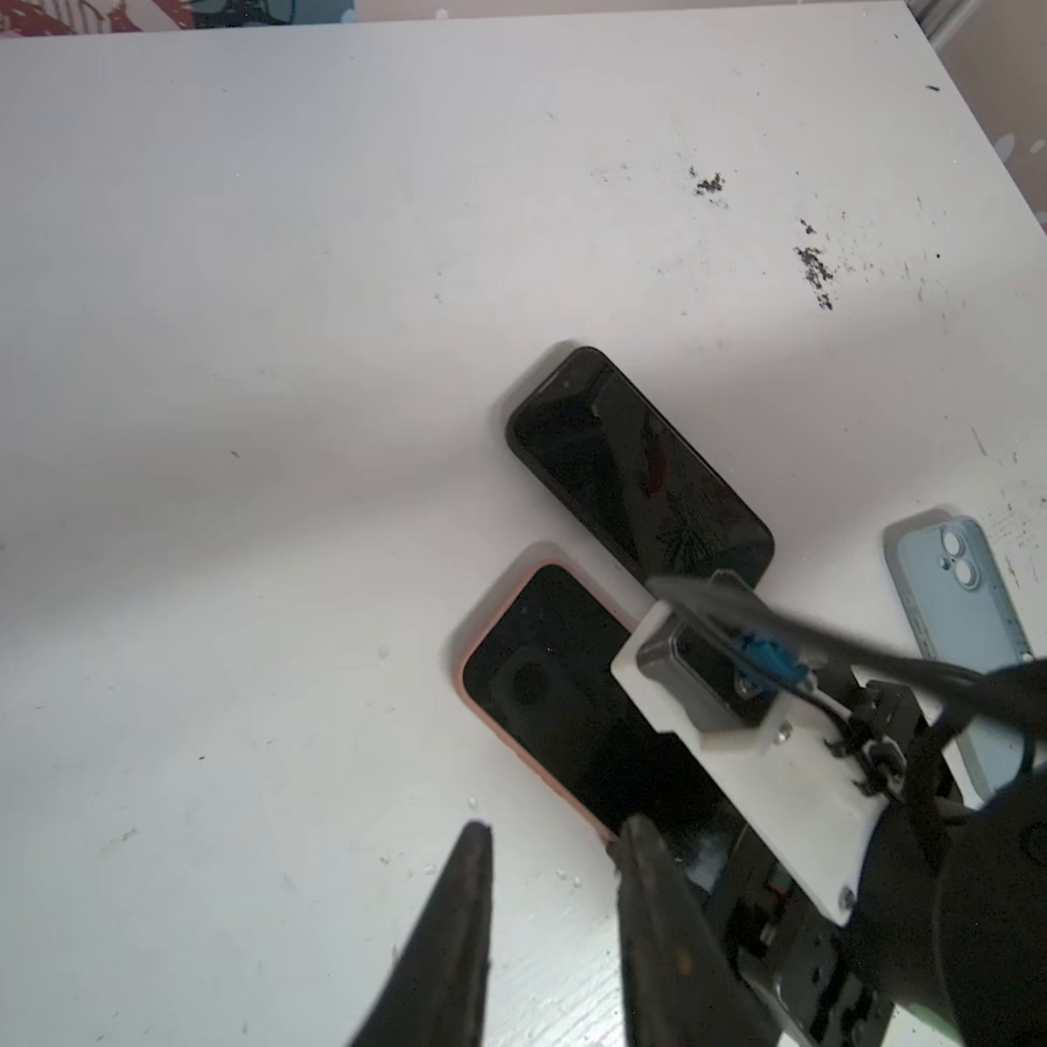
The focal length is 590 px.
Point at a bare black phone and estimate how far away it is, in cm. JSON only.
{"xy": [634, 473], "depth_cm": 30.3}
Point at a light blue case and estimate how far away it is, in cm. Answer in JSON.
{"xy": [957, 626], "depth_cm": 35.8}
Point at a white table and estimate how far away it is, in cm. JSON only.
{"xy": [176, 364], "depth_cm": 25.7}
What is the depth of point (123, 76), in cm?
28.6
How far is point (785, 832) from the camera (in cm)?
16.5
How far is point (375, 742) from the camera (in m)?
0.24
